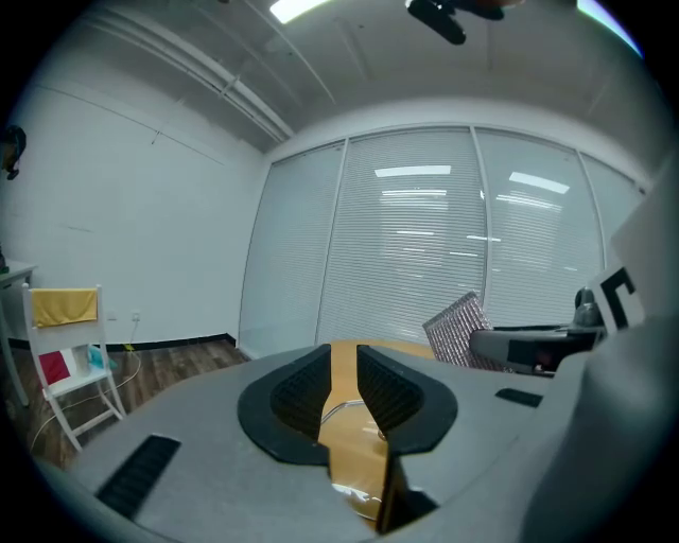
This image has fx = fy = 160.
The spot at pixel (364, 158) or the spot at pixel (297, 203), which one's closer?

The spot at pixel (364, 158)

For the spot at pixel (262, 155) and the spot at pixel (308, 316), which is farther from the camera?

The spot at pixel (262, 155)

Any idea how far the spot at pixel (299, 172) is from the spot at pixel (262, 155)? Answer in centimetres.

Roughly 89 cm

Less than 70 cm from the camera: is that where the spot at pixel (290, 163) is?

No

